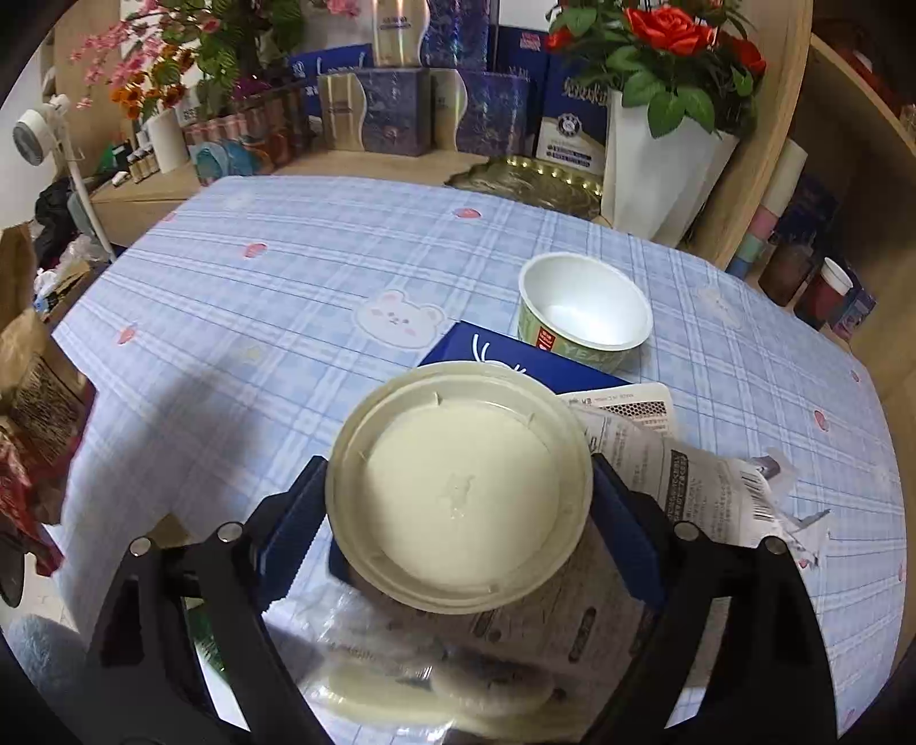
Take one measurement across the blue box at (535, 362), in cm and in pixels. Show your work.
Actual span ≈ 10.6 cm
Edge pixels: (436, 342), (628, 381)
Span in pixels = √((628 − 436)² + (381 − 342)²) = 196 px
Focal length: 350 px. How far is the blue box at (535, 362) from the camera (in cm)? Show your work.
Distance = focal length × actual span / span in pixels = 350 × 10.6 / 196 = 18.9 cm
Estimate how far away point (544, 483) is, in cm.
10.9
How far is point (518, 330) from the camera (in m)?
0.223
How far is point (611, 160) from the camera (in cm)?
35.3
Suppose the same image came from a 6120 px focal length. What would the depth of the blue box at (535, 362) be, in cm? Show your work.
Distance = focal length × actual span / span in pixels = 6120 × 10.6 / 196 = 331.0 cm
